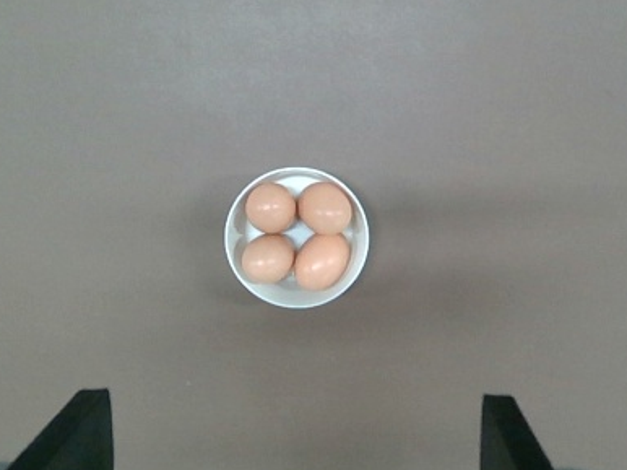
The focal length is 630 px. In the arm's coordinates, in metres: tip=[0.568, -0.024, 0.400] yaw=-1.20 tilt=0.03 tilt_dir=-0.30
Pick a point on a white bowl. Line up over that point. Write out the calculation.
White bowl: at (239, 231)
Spot straight below the gripper: (319, 209)
Error right in the picture ≈ -0.069 m
Error up in the picture ≈ -0.021 m
Picture right, in the arm's axes = (cos(yaw), sin(yaw)) = (cos(-1.20), sin(-1.20)) = (0.362, -0.932)
Picture up, in the arm's axes = (-sin(yaw), cos(yaw)) = (0.932, 0.362)
Move = error right * picture right + error up * picture up = -0.069 * (0.362, -0.932) + (-0.021) * (0.932, 0.362) = (-0.045, 0.057) m
Target = tip + move = (0.568, -0.024) + (-0.045, 0.057) = (0.523, 0.033) m
Distance to move = sqrt((-0.045)^2 + 0.057^2) = 0.073 m
Lined up before the move (within 0.02 m)? 0.073 >= 0.02, so no
